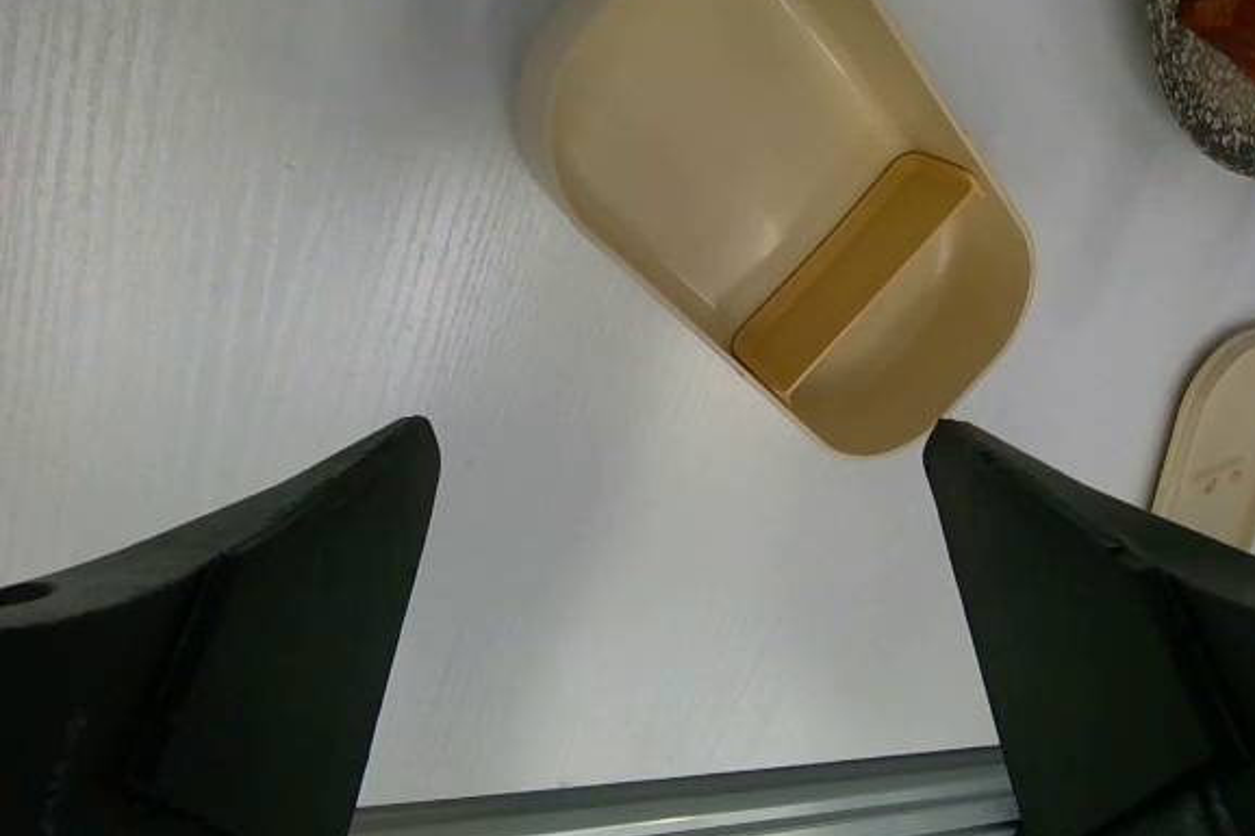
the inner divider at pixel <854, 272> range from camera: 29.0 cm
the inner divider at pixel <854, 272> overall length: 9.7 cm
